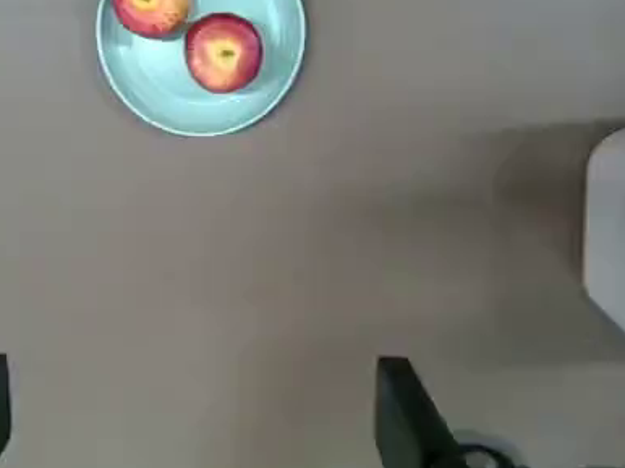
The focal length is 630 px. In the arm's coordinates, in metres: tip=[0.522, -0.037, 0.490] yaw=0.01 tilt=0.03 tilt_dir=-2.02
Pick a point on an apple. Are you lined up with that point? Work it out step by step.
Apple: at (221, 44)
Spot straight below the gripper: (236, 138)
Error right in the image ≈ -0.012 m
Error up in the image ≈ 0.092 m
Image right, in the arm's axes = (cos(yaw), sin(yaw)) = (cos(0.01), sin(0.01)) = (1.000, 0.010)
Image up, in the arm's axes = (-sin(yaw), cos(yaw)) = (-0.010, 1.000)
Move = error right · image right + error up · image up = -0.012 · (1.000, 0.010) + 0.092 · (-0.010, 1.000) = (-0.013, 0.092) m
Goal = tip + move = (0.522, -0.037) + (-0.013, 0.092) = (0.509, 0.055) m
Distance to move = √((-0.013)² + 0.092²) = 0.093 m
Lined up (within 0.02 m)? 0.093 ≥ 0.02, so no
